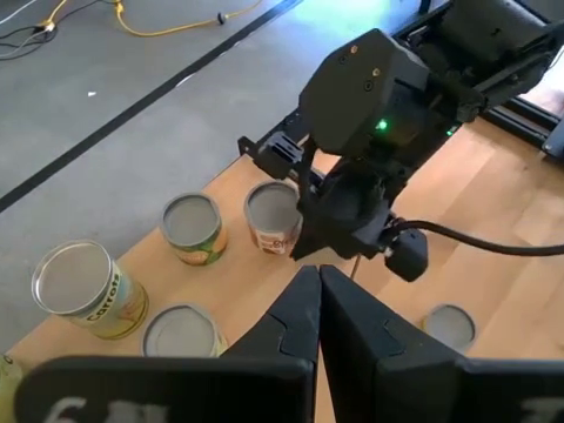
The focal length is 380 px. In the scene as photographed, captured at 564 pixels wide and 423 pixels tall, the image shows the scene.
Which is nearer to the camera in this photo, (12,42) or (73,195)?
(73,195)

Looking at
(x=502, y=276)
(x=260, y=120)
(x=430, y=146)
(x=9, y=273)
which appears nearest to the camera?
(x=430, y=146)

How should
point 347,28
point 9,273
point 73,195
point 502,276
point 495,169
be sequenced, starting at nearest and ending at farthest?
point 502,276 < point 495,169 < point 9,273 < point 73,195 < point 347,28

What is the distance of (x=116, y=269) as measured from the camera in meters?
0.349

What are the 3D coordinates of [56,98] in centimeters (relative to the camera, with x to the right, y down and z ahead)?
(-122.0, -61.4, 204.0)

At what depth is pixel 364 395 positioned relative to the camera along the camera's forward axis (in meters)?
0.064

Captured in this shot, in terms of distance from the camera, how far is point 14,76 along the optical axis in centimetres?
213.9

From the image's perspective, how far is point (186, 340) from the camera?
31.8 cm

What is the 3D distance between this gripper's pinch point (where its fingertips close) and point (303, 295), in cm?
2.6

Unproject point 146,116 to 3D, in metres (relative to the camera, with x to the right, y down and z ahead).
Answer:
(-0.699, -0.486, 1.950)

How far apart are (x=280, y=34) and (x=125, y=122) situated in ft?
3.452

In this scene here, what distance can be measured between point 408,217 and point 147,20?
2.374 metres

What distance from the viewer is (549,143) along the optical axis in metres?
0.670

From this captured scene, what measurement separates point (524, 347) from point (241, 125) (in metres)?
1.609

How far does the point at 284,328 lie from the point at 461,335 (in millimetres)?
518

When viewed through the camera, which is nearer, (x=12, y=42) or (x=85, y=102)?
(x=85, y=102)

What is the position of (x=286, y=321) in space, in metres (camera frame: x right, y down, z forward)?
(0.001, 0.020, 0.070)

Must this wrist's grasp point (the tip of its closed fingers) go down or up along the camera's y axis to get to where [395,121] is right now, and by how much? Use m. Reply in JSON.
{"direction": "up", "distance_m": 0.079}

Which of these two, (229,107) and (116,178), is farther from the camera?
(229,107)

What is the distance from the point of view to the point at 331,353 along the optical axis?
3.34 inches

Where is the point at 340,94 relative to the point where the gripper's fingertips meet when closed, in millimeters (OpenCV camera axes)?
(28, -95, 136)

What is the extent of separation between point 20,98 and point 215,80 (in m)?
1.070

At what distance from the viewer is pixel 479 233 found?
0.611 meters

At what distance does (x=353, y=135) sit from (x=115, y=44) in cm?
246.8

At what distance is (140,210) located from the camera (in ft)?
5.438

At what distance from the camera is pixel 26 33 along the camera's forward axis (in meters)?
2.347

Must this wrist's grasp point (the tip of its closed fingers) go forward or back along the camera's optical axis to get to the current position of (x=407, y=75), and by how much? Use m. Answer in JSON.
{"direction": "forward", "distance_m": 0.129}
